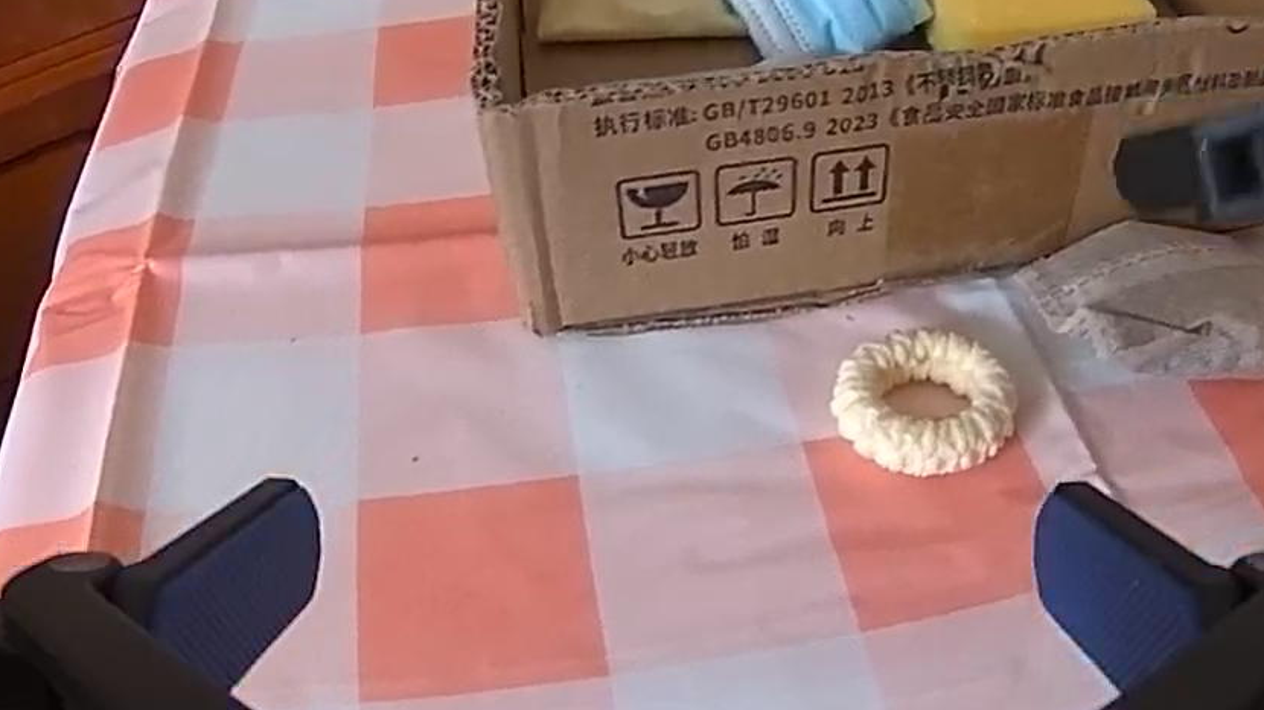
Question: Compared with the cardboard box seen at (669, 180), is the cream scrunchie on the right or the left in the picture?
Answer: right

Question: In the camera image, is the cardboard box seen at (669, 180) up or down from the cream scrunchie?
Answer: up

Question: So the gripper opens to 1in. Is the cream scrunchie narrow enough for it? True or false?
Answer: false

